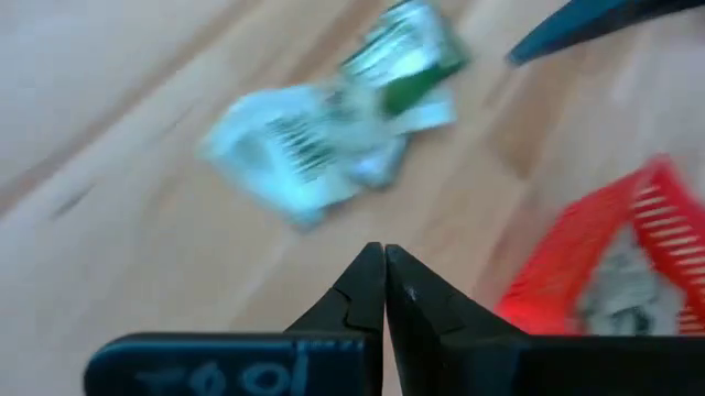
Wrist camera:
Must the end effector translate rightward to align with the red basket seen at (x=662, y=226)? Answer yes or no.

Yes

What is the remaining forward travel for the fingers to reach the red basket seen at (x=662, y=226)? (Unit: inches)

3 inches from the fingertips.

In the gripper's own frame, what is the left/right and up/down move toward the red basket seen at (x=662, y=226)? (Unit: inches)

Shift 6 inches to the right and 1 inch down.

